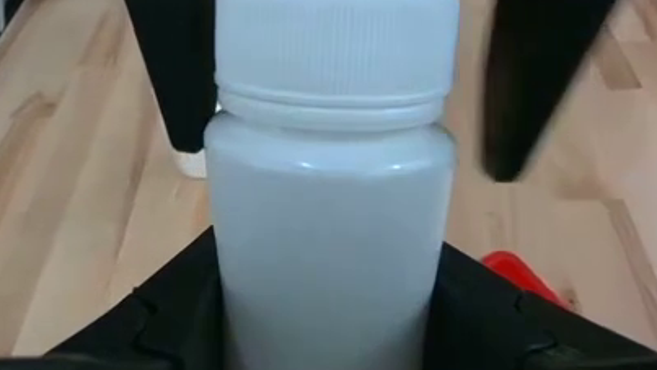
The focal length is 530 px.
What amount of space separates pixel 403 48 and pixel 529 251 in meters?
0.28

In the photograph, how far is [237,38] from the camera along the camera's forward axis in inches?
2.60

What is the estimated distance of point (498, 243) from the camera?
1.048ft

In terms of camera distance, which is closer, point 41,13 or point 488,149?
point 488,149

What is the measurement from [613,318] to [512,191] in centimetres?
8.9

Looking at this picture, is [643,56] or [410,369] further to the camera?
[643,56]

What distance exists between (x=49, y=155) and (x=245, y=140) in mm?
363

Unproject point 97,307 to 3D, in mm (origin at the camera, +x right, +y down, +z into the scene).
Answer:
(-135, 71, 300)

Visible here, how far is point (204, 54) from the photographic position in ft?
0.26

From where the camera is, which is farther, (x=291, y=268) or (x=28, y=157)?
(x=28, y=157)

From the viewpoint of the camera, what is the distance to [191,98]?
77 mm

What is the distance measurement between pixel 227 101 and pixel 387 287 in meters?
0.03

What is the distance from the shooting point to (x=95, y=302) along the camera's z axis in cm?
30.2

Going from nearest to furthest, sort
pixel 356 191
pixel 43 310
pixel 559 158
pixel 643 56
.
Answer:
pixel 356 191 < pixel 43 310 < pixel 559 158 < pixel 643 56

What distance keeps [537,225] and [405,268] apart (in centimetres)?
27.6

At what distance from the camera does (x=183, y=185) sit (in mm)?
353

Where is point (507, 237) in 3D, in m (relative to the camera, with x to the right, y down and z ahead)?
(0.103, 0.030, 0.322)

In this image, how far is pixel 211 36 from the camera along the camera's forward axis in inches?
3.09

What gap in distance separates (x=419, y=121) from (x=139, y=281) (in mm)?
280

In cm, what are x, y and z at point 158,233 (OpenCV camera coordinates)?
(-10.8, 3.1, 33.0)

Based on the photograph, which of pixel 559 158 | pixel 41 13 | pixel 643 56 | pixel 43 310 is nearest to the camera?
pixel 43 310

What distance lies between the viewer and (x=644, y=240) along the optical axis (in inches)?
12.51

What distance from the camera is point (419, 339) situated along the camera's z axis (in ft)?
0.28
